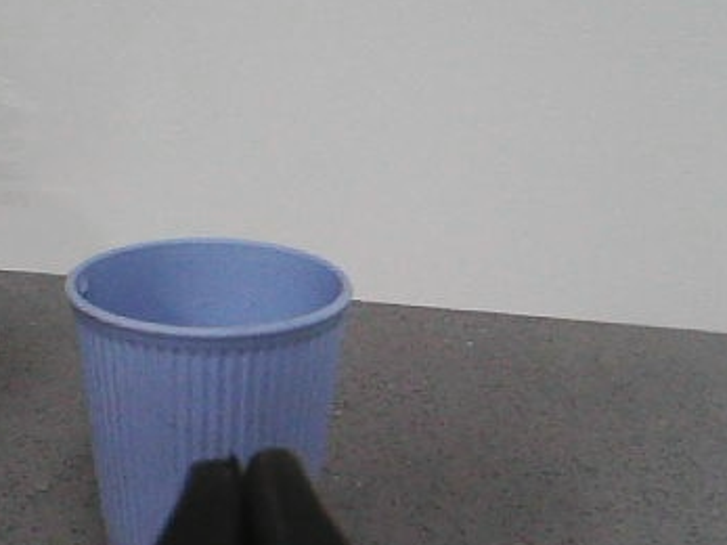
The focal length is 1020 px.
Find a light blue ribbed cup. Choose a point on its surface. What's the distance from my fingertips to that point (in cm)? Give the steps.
Where the fingertips would meet: at (257, 531), depth: about 11.7 cm
Light blue ribbed cup: at (208, 336), depth: about 25.6 cm
Forward = object depth - fingertip depth = 25.6 - 11.7 = 13.9 cm
Right of the fingertips: about -1.1 cm
Down from the fingertips: about -1.1 cm
Total distance = sqrt(forward^2 + right^2 + down^2) = sqrt(13.9^2 + (-1.1)^2 + (-1.1)^2) = 14.0 cm
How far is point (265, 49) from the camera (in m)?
0.57
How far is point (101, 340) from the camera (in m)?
0.27
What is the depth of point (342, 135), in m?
0.57
